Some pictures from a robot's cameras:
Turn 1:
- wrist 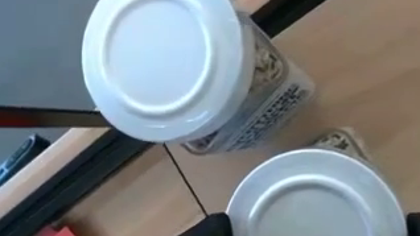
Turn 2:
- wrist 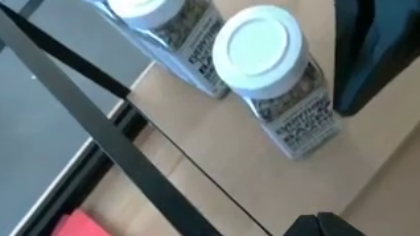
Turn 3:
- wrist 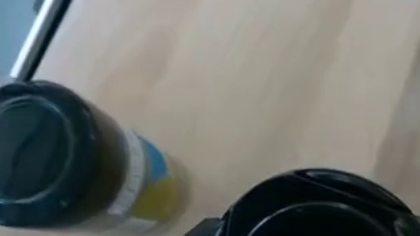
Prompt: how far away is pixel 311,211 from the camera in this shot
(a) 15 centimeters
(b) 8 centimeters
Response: b

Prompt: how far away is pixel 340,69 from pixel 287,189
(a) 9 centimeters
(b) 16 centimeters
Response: b

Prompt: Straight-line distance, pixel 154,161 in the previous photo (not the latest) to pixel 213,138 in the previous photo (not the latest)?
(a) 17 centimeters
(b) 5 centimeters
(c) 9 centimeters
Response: c

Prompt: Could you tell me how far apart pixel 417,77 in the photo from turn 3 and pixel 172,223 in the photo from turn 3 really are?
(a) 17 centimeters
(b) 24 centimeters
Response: a

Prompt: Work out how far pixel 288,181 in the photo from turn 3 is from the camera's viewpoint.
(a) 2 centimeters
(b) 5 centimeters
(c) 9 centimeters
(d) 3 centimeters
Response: c

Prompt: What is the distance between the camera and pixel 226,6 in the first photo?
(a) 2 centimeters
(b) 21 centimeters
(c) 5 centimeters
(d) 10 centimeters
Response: d

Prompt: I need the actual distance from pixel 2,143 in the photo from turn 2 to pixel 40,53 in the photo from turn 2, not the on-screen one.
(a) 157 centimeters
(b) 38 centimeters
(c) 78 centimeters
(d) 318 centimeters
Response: a

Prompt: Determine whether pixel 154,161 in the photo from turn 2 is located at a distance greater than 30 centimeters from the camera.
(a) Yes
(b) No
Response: a

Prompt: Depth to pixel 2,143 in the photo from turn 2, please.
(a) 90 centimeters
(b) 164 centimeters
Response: b

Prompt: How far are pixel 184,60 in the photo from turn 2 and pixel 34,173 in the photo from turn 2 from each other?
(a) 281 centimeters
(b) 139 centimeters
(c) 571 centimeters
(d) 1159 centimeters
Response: b

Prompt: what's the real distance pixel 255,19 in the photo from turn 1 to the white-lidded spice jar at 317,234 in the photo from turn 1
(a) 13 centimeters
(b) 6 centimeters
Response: a

